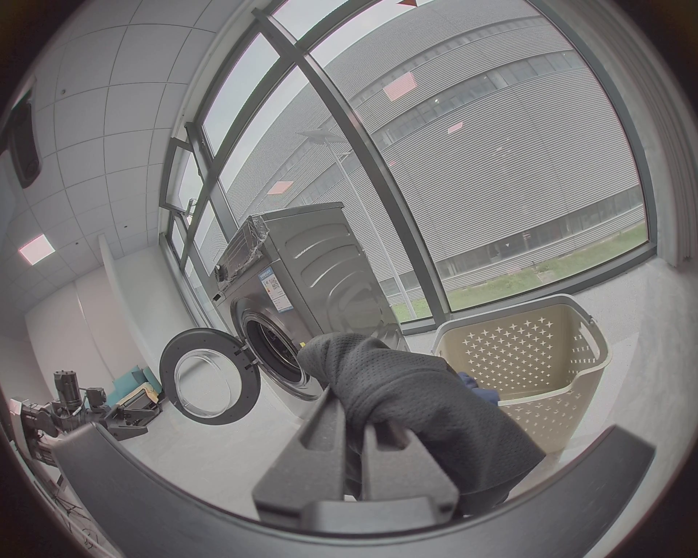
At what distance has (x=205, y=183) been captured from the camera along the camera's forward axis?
152.5cm

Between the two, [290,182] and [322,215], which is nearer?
[322,215]

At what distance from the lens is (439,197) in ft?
2.731

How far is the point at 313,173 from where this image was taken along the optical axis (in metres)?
1.097

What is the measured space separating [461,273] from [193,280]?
420.7cm

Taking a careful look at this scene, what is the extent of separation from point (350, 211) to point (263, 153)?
90.8cm

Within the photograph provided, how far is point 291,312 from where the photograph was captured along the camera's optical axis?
0.426m

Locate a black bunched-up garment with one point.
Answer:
(429, 407)

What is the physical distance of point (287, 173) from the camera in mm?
1200

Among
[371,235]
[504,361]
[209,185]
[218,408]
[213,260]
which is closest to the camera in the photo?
[504,361]

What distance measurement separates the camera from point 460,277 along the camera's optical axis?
0.940 m

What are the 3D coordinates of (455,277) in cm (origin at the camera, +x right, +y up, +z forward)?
(57.9, 0.2, 95.4)

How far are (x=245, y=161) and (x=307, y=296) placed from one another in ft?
5.251

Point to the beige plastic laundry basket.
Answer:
[538, 348]

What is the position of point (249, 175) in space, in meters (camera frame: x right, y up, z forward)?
(-0.854, 0.882, 1.379)

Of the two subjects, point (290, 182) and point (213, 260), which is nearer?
point (290, 182)

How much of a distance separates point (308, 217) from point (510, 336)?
66.2 cm

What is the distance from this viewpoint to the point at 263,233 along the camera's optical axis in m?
0.396

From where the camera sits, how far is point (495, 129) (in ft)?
1.867
